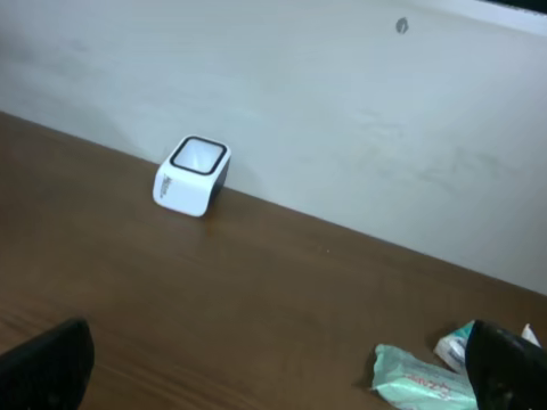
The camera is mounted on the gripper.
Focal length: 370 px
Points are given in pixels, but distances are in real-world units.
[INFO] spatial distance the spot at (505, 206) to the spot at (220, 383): 0.532 m
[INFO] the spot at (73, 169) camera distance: 0.628 m
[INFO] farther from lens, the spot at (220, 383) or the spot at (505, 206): the spot at (505, 206)
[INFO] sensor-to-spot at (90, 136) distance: 0.739 m
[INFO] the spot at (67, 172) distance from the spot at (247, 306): 0.397 m
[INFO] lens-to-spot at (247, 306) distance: 0.438 m
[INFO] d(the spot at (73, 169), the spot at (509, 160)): 0.715 m
